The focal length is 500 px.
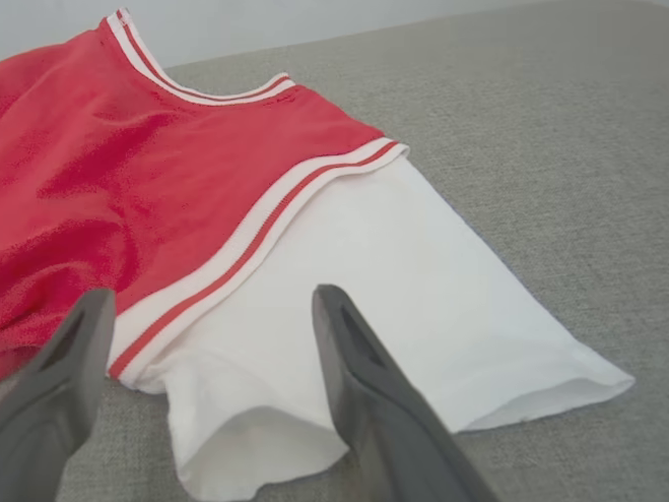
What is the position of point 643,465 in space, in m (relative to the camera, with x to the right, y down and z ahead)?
(0.076, 0.054, 0.135)

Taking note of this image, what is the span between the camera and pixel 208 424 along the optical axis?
12.1 cm

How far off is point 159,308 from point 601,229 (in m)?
0.16

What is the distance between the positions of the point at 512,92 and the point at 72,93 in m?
0.23

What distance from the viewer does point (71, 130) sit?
22.3 centimetres

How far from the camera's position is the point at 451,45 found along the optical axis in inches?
13.63

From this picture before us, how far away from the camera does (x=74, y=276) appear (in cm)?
16.0

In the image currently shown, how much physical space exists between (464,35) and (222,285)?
0.28 m

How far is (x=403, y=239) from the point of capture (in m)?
0.19

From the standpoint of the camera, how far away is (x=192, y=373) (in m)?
0.13

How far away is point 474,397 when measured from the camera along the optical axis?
14.1 cm

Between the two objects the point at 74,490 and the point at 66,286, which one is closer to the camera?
the point at 74,490

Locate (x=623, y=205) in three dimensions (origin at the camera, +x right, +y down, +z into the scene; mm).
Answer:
(105, -16, 207)

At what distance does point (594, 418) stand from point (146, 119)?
8.86 inches

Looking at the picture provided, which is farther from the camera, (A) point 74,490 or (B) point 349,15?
(B) point 349,15

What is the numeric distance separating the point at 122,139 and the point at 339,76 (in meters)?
0.14

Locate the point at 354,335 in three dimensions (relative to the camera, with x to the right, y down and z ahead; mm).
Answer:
(4, 16, 98)

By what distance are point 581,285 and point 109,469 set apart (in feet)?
0.52

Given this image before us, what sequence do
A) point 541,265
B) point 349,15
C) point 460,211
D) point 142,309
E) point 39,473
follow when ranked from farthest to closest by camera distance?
1. point 349,15
2. point 460,211
3. point 541,265
4. point 142,309
5. point 39,473

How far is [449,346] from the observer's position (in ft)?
0.52

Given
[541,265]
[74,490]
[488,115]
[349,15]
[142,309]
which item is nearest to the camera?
[74,490]

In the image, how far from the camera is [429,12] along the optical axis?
1.846 ft

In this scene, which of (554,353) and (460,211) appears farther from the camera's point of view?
(460,211)
